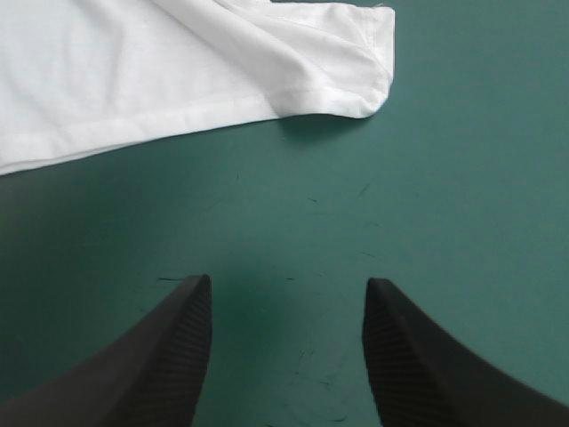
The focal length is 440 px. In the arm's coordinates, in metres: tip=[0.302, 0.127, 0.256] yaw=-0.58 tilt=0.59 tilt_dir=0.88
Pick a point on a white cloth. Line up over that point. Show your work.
White cloth: at (101, 75)
Where the gripper would land: (263, 298)
Offset right in the image ~ -0.116 m
Offset up in the image ~ 0.148 m
Image right, in the arm's axes = (cos(yaw), sin(yaw)) = (cos(-0.58), sin(-0.58)) = (0.836, -0.548)
Image up, in the arm's axes = (-sin(yaw), cos(yaw)) = (0.548, 0.836)
Move = offset right * image right + offset up * image up = -0.116 * (0.836, -0.548) + 0.148 * (0.548, 0.836) = (-0.016, 0.187) m
Target = tip + move = (0.302, 0.127) + (-0.016, 0.187) = (0.286, 0.314) m
Length of the move = sqrt((-0.016)**2 + 0.187**2) = 0.188 m
Lined up before moving (within 0.02 m)? 0.188 >= 0.02, so no
